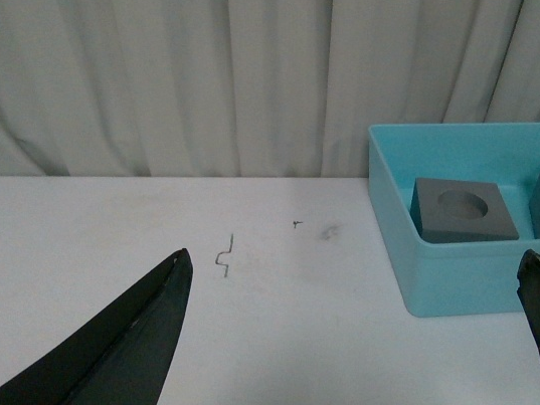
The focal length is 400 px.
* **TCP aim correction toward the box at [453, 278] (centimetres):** right by 12.1, down by 19.7
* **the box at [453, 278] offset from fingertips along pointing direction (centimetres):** 18.7
